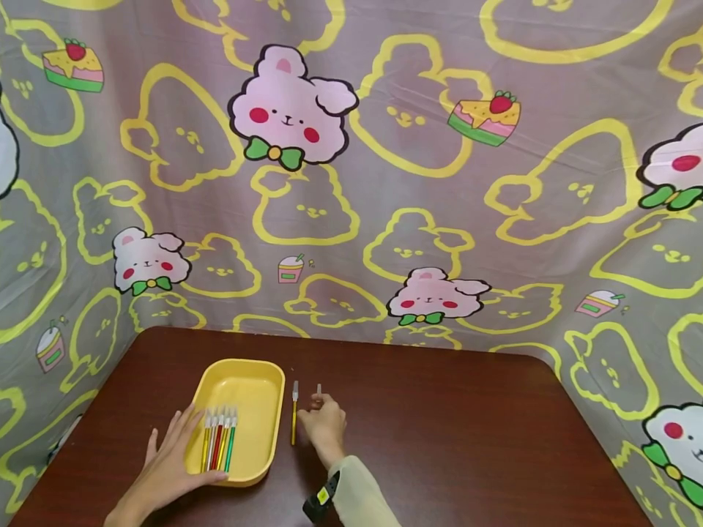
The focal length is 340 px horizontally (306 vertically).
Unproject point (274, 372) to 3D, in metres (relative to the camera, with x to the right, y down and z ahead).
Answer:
(-0.154, 0.240, 0.673)

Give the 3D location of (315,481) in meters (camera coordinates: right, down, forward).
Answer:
(-0.063, 0.416, 0.591)

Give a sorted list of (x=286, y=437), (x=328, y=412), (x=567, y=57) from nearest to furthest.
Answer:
(x=567, y=57), (x=328, y=412), (x=286, y=437)

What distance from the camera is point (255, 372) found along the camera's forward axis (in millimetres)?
668

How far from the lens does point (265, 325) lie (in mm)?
831

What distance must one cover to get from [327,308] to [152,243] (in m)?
0.417

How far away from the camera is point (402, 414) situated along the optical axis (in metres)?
0.713

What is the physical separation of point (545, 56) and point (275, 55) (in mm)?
346

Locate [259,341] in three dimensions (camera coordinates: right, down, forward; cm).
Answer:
(-23.3, 21.9, 84.8)

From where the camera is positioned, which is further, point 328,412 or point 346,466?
point 328,412

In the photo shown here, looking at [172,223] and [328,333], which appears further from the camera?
[328,333]

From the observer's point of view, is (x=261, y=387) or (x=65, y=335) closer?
(x=65, y=335)

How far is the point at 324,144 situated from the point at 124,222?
1.418 feet

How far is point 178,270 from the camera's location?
72.2cm

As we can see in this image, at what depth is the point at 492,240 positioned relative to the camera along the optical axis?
2.075ft

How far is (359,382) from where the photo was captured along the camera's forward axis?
0.768 meters

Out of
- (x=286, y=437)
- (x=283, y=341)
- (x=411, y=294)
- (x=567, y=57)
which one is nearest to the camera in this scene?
(x=567, y=57)

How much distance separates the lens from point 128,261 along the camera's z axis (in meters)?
0.683

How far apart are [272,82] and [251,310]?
1.718ft

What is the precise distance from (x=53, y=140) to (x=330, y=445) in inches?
24.98

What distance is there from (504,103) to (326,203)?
11.91 inches

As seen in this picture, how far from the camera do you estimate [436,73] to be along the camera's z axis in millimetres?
479

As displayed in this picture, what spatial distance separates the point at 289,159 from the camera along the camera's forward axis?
58.0cm
